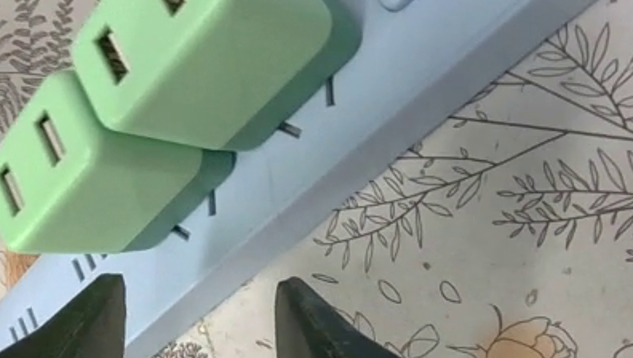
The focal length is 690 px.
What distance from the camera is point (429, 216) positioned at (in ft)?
0.571

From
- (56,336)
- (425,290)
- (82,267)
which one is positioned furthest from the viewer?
(82,267)

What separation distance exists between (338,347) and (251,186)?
7.3 cm

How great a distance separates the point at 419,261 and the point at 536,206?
3.0 centimetres

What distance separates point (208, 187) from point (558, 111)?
0.081 metres

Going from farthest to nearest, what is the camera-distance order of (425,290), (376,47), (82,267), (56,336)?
(82,267) → (425,290) → (376,47) → (56,336)

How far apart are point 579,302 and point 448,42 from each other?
62 mm

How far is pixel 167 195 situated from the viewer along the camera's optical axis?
6.31 inches

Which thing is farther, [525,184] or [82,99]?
[525,184]

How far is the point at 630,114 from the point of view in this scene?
15.3 centimetres

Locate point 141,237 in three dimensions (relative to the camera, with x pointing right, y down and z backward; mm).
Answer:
(-45, 15, -172)

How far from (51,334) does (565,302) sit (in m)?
0.109

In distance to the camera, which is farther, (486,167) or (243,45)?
(486,167)

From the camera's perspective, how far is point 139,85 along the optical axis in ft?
0.413

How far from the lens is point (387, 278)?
179 millimetres

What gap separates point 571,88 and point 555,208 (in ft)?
0.085

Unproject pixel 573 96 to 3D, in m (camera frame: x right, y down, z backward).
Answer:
(0.054, -0.017, -0.159)

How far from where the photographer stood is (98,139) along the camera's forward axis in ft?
0.440

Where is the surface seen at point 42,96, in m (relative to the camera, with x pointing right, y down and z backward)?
(-0.058, -0.018, -0.141)

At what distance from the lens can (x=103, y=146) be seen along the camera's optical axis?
0.135 meters

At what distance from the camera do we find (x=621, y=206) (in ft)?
0.501

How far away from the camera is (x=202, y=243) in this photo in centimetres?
17.5

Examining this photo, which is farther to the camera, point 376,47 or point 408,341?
point 408,341
